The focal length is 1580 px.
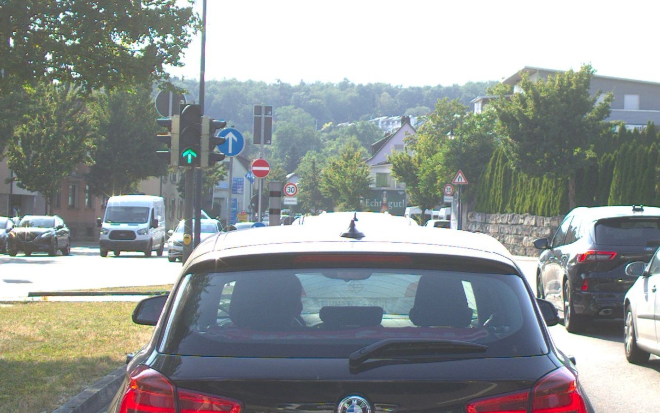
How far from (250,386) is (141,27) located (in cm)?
1173

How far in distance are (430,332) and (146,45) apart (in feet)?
42.9

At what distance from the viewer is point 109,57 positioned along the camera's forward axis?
17152 millimetres

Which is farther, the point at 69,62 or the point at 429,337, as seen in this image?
the point at 69,62

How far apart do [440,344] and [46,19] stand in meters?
12.3

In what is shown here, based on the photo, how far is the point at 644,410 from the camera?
39.9 feet

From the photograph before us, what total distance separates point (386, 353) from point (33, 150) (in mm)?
73139

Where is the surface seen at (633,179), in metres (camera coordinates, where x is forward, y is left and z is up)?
(59.66, -11.48, 1.02)

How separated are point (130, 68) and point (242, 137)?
15.9 m

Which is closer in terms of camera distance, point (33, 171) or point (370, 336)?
point (370, 336)

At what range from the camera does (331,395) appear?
4829mm

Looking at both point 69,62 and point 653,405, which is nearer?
point 653,405

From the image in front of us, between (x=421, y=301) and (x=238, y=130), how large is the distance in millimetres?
27850

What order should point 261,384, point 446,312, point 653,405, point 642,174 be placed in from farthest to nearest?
point 642,174
point 653,405
point 446,312
point 261,384

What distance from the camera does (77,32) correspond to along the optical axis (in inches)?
650

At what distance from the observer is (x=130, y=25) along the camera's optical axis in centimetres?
1629

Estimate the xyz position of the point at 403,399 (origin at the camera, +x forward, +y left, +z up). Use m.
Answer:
(4.85, -0.23, -0.59)

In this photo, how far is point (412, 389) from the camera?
16.1ft

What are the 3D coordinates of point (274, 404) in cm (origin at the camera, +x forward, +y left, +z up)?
(488, 17, -61)

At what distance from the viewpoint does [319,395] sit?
192 inches

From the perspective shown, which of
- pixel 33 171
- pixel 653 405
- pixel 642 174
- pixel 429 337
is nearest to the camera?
pixel 429 337

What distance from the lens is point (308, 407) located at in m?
4.86

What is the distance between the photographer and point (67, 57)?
16.4 metres
